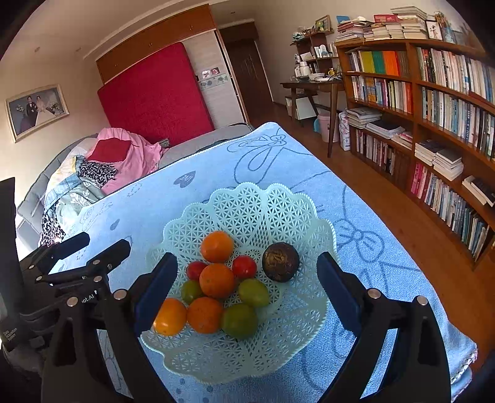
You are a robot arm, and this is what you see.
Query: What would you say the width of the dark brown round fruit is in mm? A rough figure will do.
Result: The width across the dark brown round fruit works out to 38 mm.
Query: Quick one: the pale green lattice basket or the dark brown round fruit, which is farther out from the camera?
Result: Comparing the pale green lattice basket and the dark brown round fruit, the more distant object is the pale green lattice basket.
